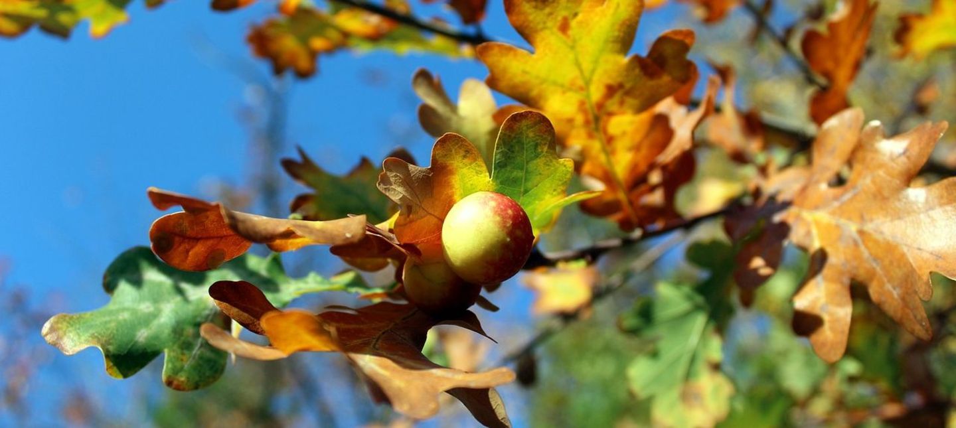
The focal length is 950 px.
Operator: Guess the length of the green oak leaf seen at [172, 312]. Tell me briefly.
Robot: Maybe 76mm.
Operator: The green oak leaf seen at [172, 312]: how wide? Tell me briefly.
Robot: Something like 35mm.
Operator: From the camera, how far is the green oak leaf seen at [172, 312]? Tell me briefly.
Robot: Maybe 230mm.
